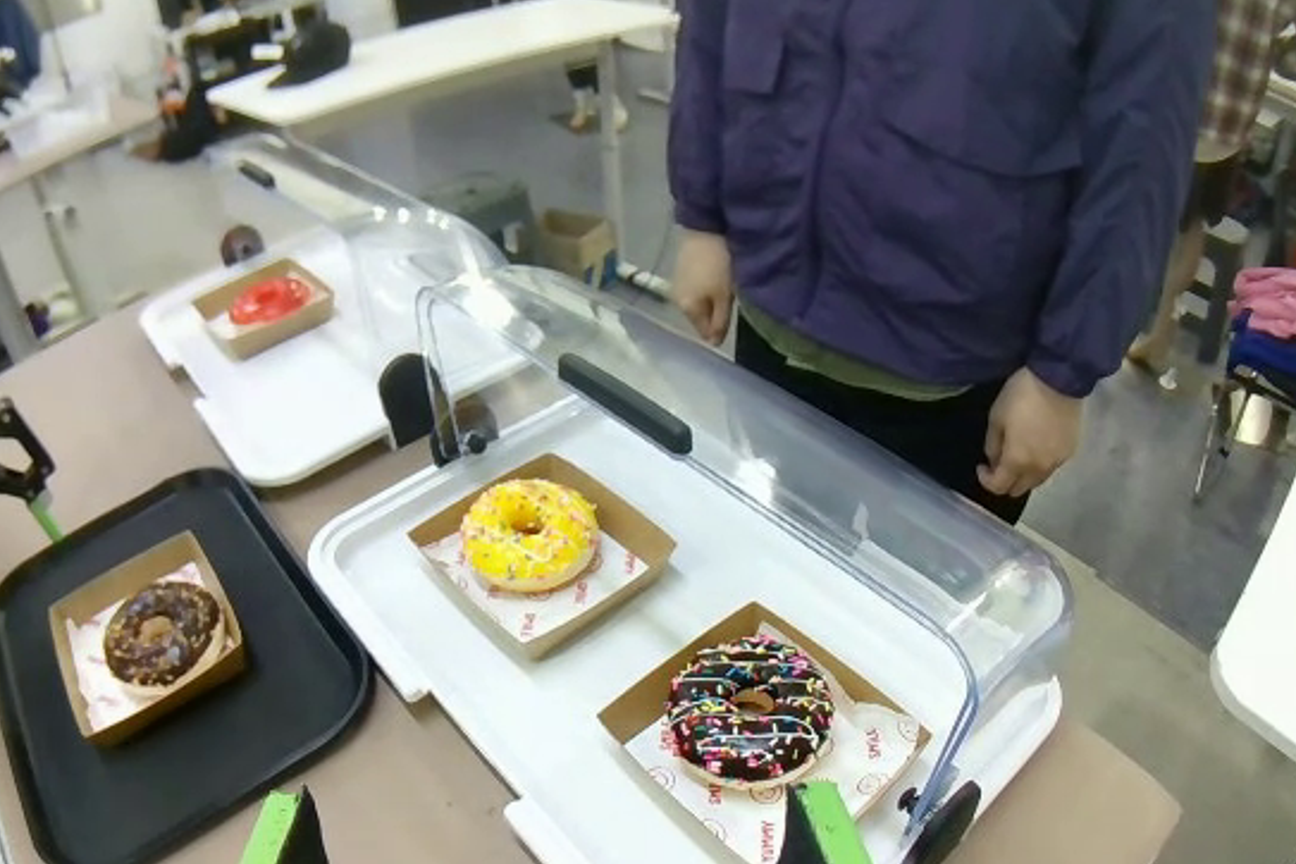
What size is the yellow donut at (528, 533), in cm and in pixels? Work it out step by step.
Physical span: about 9.1 cm
Opposite edges: (464, 535), (597, 535)
Apparent span = 597 - 464 = 133 px
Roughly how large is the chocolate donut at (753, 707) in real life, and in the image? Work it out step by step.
Physical span: about 8.9 cm
Opposite edges: (674, 735), (826, 691)
Apparent span = sqrt((826 - 674)^2 + (735 - 691)^2) = 158 px
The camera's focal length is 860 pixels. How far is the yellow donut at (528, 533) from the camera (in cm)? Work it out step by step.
Distance from the camera = focal length * physical span / apparent span = 860 * 9.1 / 133 = 58.8 cm
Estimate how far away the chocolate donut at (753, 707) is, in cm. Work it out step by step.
Distance from the camera = focal length * physical span / apparent span = 860 * 8.9 / 158 = 48.4 cm
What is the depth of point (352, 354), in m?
0.83
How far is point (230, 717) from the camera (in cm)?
52.8
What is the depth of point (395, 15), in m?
3.17
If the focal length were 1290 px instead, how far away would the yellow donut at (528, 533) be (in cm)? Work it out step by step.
Distance from the camera = focal length * physical span / apparent span = 1290 * 9.1 / 133 = 88.3 cm
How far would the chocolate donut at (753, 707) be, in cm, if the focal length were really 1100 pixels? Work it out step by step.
Distance from the camera = focal length * physical span / apparent span = 1100 * 8.9 / 158 = 62.0 cm
